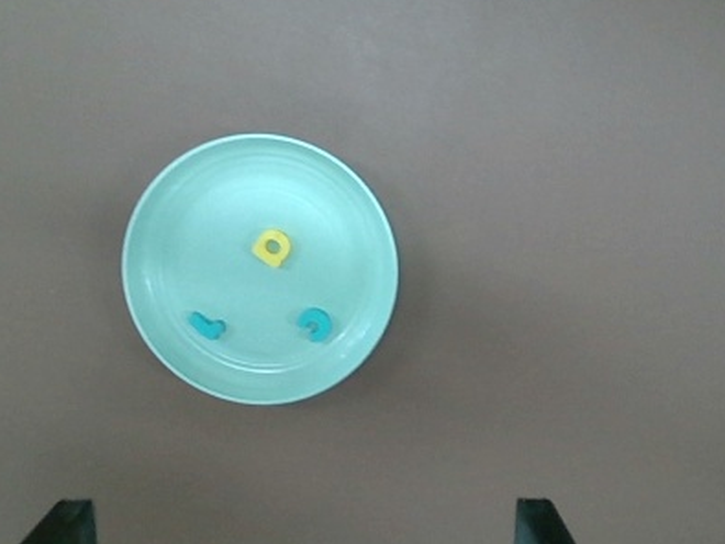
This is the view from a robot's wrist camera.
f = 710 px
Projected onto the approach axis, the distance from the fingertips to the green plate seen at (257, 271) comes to 0.367 m.
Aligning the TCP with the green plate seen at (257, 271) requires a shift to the left.
